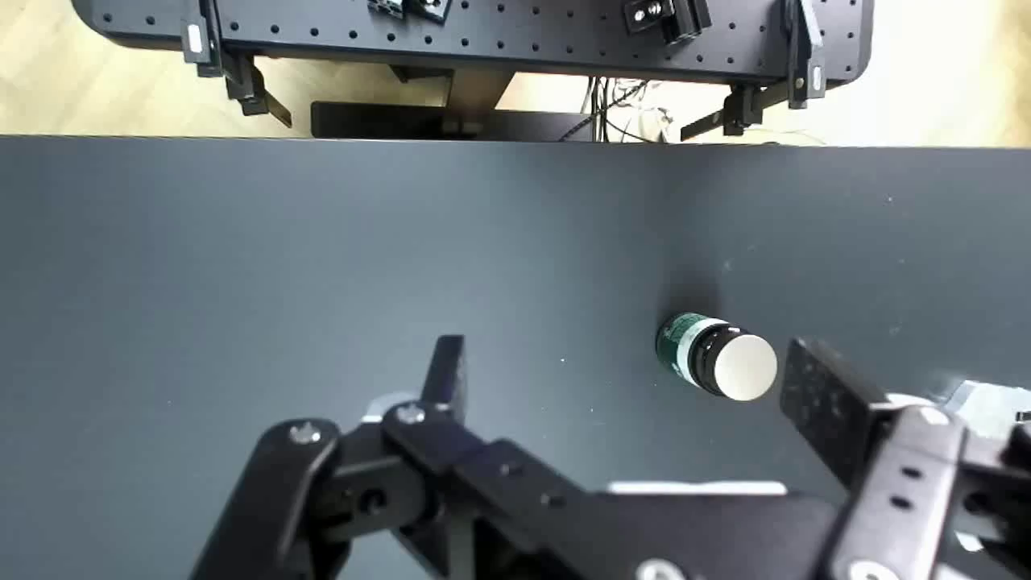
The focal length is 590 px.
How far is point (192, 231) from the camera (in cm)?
51.5
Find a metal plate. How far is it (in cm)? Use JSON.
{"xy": [549, 37], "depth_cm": 52.3}
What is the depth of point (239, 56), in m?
0.509
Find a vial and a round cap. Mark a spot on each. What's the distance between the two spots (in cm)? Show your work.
Vial: pixel (710, 351), depth ≈ 50.0 cm
Round cap: pixel (746, 359), depth ≈ 48.8 cm
Offset across the image ≈ 2.6 cm
Depth offset = 50.0 − 48.8 = 1.2 cm
Distance = √(offset across the image² + depth offset²) = √(2.6² + 1.2²) = 2.9 cm
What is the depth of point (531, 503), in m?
0.084
